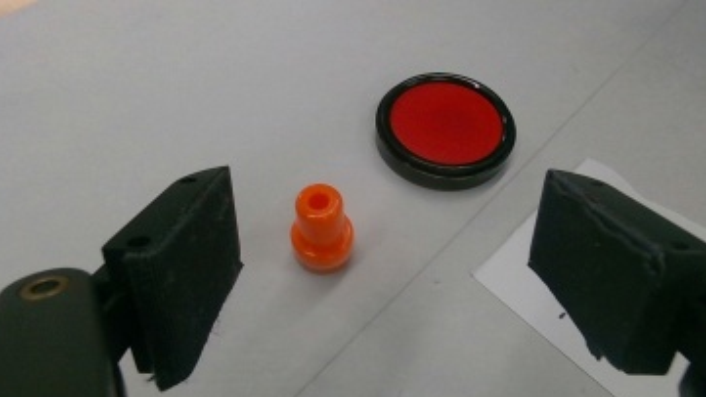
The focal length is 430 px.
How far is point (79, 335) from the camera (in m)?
0.060
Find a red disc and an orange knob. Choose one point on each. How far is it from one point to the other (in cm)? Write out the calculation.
Red disc: at (444, 120), depth: about 20.9 cm
Orange knob: at (321, 229), depth: about 15.8 cm
Offset in the image plane: about 7.8 cm
Depth offset = 20.9 - 15.8 = 5.1 cm
Total distance = sqrt(offset in the image plane^2 + depth offset^2) = sqrt(7.8^2 + 5.1^2) = 9.3 cm
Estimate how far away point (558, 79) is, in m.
0.243
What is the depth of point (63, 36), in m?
0.251
